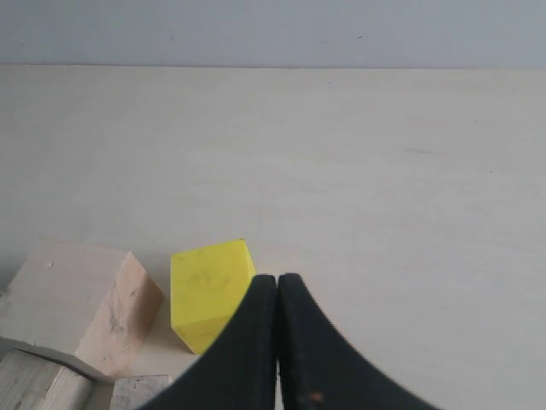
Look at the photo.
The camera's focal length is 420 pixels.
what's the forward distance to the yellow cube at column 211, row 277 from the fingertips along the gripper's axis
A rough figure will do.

Roughly 17 cm.

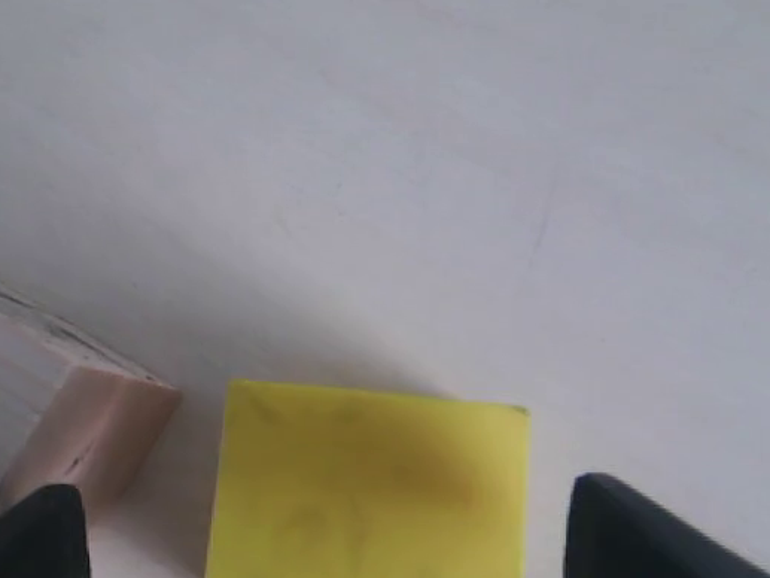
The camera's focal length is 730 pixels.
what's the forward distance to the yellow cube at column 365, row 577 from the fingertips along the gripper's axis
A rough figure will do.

Roughly 1 cm.

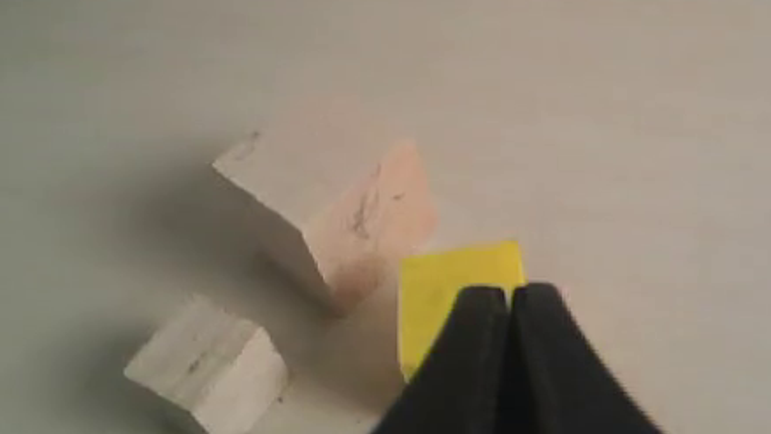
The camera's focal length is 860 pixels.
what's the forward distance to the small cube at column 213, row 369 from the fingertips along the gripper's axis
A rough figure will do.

Roughly 24 cm.

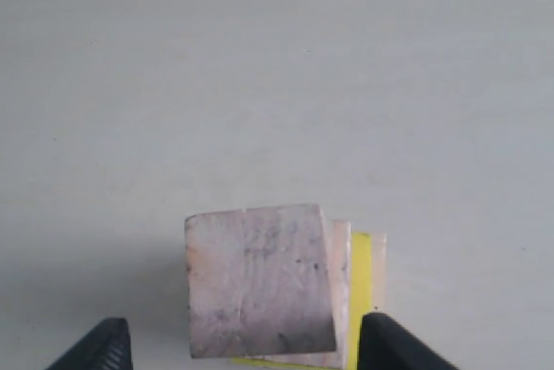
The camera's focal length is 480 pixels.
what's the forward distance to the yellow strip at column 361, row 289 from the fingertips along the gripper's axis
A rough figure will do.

Roughly 9 cm.

